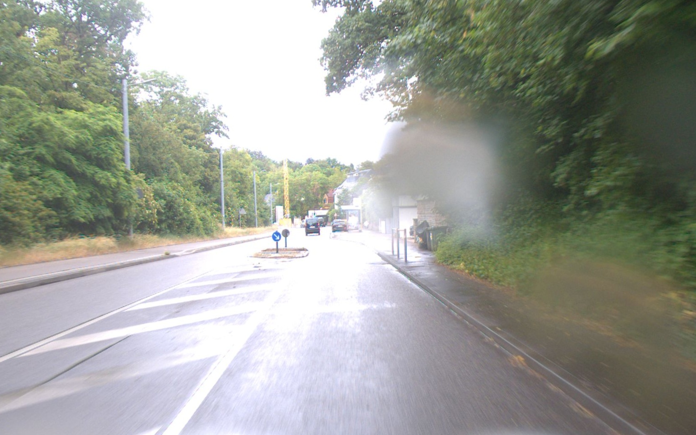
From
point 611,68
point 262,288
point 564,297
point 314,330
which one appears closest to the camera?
point 611,68

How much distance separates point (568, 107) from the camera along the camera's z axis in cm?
1215

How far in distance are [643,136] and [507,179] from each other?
26.6ft

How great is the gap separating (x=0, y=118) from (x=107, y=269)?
38.6 feet

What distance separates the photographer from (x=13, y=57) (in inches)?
1332

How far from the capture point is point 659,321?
7.62 m

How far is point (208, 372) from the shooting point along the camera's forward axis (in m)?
7.40

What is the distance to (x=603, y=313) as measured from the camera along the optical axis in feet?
31.4

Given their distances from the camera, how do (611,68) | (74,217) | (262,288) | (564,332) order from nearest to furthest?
(564,332)
(611,68)
(262,288)
(74,217)

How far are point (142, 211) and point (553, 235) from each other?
29.8 m

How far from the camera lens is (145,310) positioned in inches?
499

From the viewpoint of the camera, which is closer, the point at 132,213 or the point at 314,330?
the point at 314,330

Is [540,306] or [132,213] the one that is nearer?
[540,306]

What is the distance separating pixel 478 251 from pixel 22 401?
42.1ft

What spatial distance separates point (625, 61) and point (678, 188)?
1778mm

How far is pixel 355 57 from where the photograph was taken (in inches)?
1184

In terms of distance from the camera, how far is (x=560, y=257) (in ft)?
42.3

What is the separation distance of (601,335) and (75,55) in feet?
150

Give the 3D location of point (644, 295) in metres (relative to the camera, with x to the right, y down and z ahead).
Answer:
(3.78, 0.95, 9.30)

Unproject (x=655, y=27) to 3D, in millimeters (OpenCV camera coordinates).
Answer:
(2801, -1650, 6635)

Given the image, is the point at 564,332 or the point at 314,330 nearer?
the point at 564,332

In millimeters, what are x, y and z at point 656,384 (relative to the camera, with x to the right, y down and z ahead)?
(2639, 1365, 6238)

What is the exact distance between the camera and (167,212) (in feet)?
166
